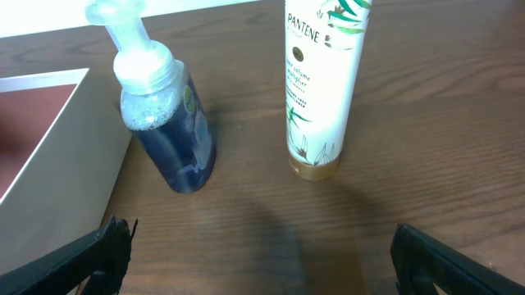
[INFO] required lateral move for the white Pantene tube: Right.
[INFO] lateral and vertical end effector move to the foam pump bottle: 7 centimetres to the left / 2 centimetres up.
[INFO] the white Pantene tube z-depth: 14 centimetres.
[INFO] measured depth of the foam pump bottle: 19 centimetres.
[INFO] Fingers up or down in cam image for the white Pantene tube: Up.
